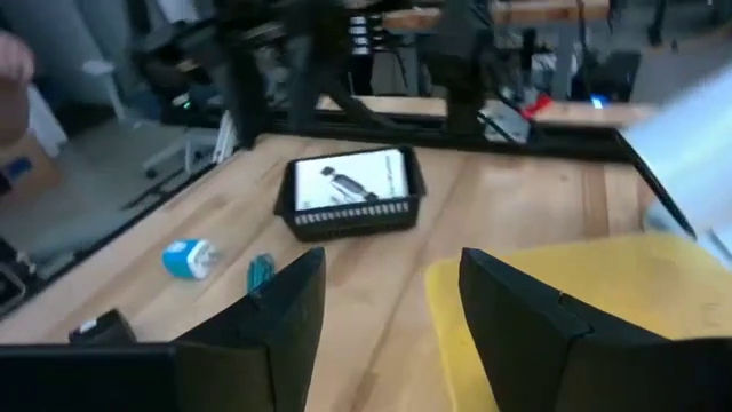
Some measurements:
Report the depth value at the spot at (254, 129).
approximately 24.8cm
How far off is the spot at (66, 92) from whoever took this picture?
approximately 343.5cm
Which is closer to where the photo was taken from, the spot at (638, 37) or the spot at (519, 342)?
the spot at (519, 342)
Work out how far the spot at (599, 261) is from the camera's viewpoint.
approximately 26.6cm
How much distance separates the camera from the spot at (670, 282)?
approximately 25.9cm
The spot at (66, 92) to the spot at (519, 342), how far?
approximately 450.1cm
depth of the spot at (691, 272)
approximately 24.6cm
